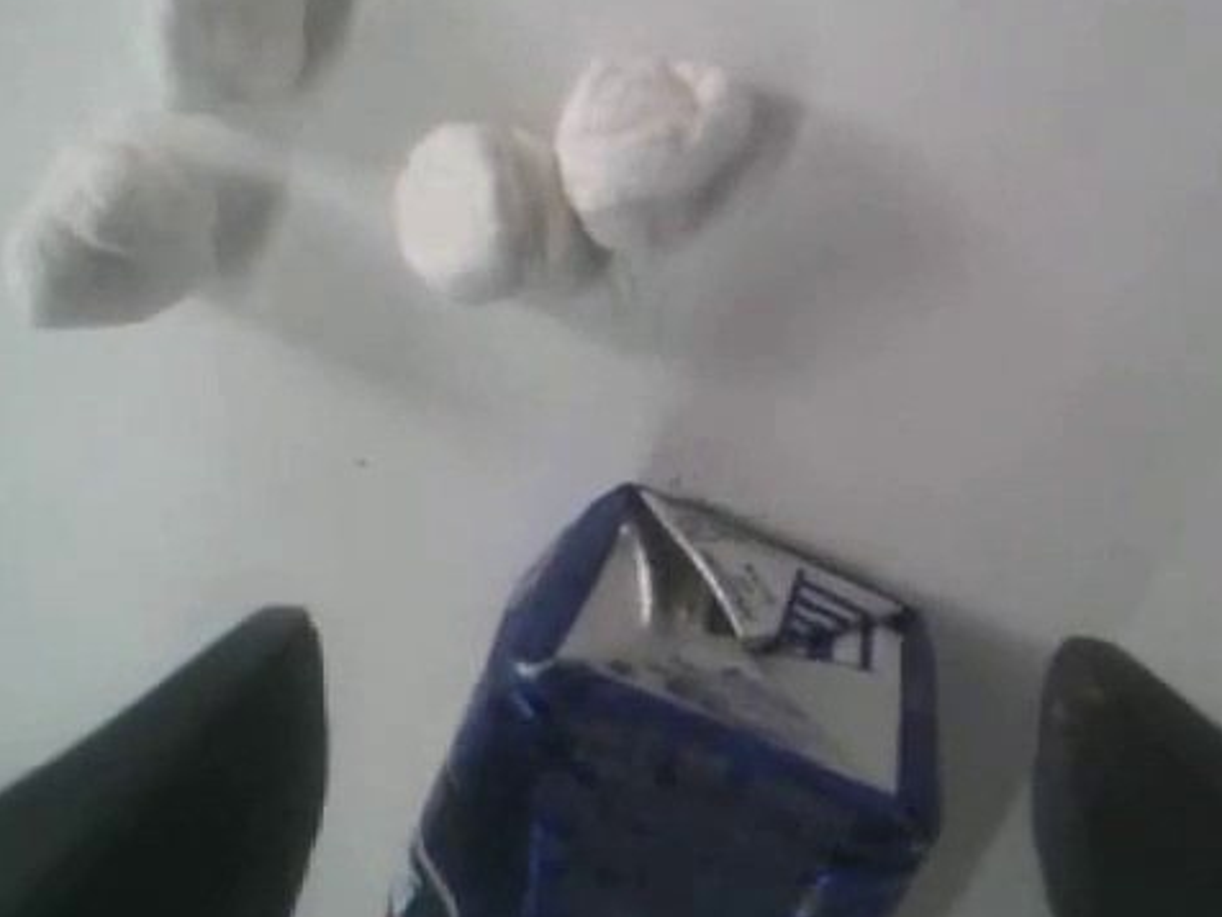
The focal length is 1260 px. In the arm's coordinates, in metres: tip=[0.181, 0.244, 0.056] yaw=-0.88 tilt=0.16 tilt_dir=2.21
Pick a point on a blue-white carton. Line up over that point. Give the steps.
Blue-white carton: at (694, 825)
Where the gripper would land: (684, 719)
Gap right in the image ~ 0.001 m
Gap up in the image ~ -0.008 m
Image right, in the arm's axes = (cos(yaw), sin(yaw)) = (cos(-0.88), sin(-0.88)) = (0.637, -0.771)
Image up, in the arm's axes = (-sin(yaw), cos(yaw)) = (0.771, 0.637)
Move = gap right * image right + gap up * image up = 0.001 * (0.637, -0.771) + (-0.008) * (0.771, 0.637) = (-0.006, -0.006) m
New position = tip + move = (0.181, 0.244) + (-0.006, -0.006) = (0.175, 0.238) m
Length of the move = sqrt((-0.006)**2 + (-0.006)**2) = 0.008 m
Already lined up (within 0.02 m)? 0.008 < 0.02, so yes
